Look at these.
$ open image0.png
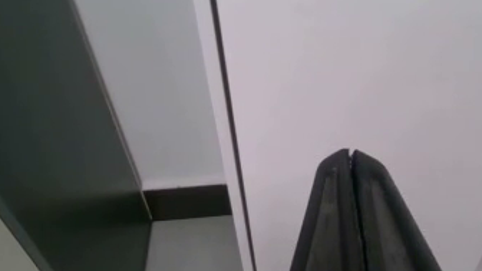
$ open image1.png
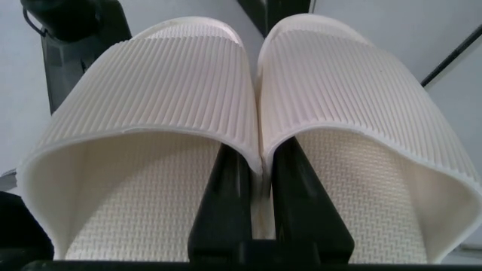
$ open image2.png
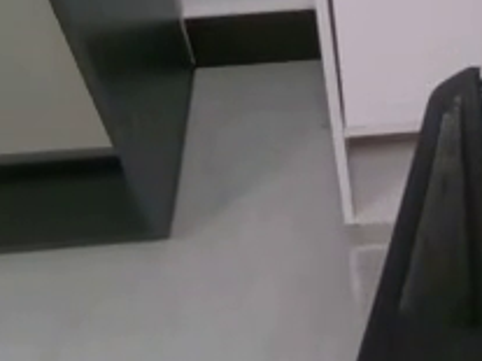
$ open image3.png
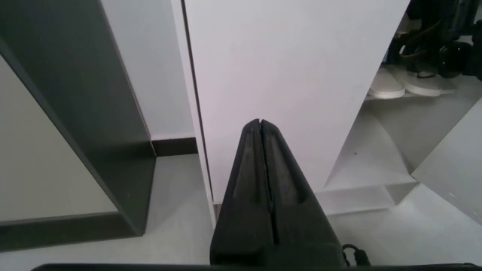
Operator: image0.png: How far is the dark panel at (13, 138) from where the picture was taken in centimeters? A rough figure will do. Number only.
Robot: 44
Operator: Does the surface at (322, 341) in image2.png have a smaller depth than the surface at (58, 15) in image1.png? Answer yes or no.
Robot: no
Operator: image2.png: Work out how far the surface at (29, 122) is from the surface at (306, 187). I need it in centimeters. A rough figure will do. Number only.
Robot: 29
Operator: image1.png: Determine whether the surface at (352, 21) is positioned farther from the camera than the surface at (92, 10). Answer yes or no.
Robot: yes
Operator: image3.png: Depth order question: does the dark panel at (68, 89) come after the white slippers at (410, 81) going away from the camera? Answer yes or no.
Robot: no
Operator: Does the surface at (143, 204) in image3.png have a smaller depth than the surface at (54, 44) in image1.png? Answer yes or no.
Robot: no
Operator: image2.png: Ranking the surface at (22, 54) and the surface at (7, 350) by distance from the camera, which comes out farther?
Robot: surface at (7, 350)
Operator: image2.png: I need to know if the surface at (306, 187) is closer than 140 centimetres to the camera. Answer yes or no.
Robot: yes
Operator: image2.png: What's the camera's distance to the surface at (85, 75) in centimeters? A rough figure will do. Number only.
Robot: 65
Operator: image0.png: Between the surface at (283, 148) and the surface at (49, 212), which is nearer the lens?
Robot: surface at (283, 148)
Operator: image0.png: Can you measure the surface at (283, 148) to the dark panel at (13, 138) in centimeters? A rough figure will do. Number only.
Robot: 24
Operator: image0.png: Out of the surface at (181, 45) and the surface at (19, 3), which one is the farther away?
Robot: surface at (181, 45)
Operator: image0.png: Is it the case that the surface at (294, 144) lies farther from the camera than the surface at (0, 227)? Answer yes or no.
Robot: no
